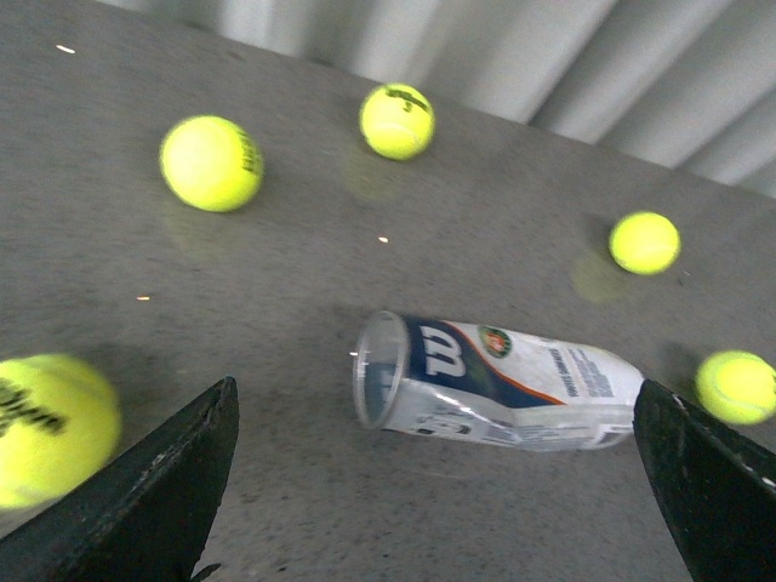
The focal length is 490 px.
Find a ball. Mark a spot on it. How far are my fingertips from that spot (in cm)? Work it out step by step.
Where the fingertips would meet: pixel (429, 400), depth ≈ 10.2 cm
Ball: pixel (211, 163), depth ≈ 33.2 cm
Forward = object depth - fingertip depth = 33.2 - 10.2 = 23.0 cm
Right of the fingertips ≈ -13.0 cm
Down from the fingertips ≈ -11.5 cm
Distance = √(forward² + right² + down²) = √(23.0² + (-13.0)² + (-11.5)²) = 28.8 cm
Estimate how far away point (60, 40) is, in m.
0.406
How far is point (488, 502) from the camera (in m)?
0.339
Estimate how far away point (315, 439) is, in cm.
31.3
